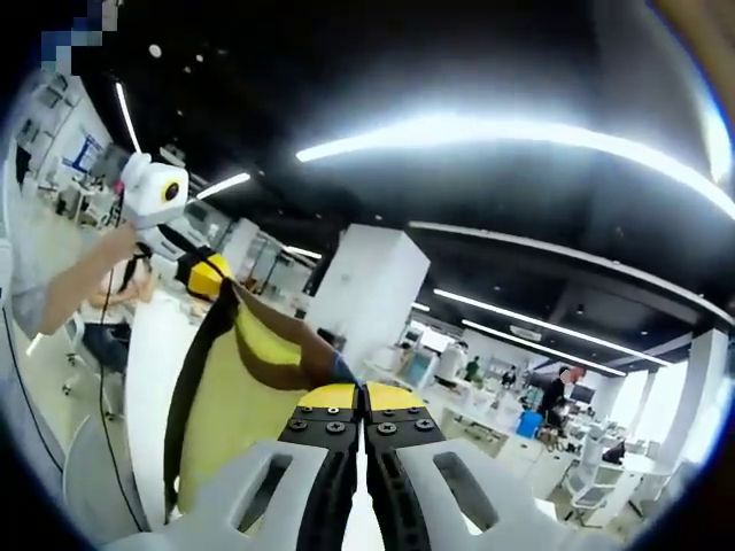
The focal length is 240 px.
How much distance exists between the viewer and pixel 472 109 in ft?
4.863

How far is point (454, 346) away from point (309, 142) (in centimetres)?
428.7

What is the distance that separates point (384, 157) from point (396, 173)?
0.838ft

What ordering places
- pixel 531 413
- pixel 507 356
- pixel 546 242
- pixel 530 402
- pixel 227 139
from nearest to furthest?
pixel 531 413, pixel 546 242, pixel 227 139, pixel 530 402, pixel 507 356

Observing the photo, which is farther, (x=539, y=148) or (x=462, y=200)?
(x=462, y=200)

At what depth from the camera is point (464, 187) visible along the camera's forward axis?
2.331m

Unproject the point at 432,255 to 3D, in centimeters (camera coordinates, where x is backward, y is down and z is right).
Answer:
(-399.0, -35.6, 116.7)

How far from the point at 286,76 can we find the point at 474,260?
3534 millimetres

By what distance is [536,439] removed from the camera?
4.916 ft

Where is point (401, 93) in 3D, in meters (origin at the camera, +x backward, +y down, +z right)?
(-1.649, -1.582, 0.330)

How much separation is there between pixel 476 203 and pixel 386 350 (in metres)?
2.025

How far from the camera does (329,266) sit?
12.822ft

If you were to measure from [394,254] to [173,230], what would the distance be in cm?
312.2

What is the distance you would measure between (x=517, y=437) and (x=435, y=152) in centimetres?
287.0

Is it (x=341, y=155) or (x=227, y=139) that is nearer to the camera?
(x=341, y=155)

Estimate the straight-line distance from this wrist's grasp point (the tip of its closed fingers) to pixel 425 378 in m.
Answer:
2.512

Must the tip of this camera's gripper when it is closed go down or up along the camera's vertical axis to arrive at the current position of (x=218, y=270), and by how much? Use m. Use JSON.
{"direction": "up", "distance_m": 0.062}

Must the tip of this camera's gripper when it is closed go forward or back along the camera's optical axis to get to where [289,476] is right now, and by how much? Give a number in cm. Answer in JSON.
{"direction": "back", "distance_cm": 8.3}

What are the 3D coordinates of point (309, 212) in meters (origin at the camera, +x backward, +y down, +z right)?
(-4.485, -1.220, -1.029)

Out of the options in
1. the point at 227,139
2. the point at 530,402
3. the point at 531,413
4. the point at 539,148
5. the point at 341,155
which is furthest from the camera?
the point at 530,402

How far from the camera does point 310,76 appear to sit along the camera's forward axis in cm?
176.3

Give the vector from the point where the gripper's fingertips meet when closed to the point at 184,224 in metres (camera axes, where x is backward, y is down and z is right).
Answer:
(-0.112, -0.121, -0.235)

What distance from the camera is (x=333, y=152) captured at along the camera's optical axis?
2200 millimetres

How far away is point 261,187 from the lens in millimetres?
4329

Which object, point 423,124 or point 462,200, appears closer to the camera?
point 423,124

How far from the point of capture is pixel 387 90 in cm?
166.6

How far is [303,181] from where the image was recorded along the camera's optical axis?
3.589 metres
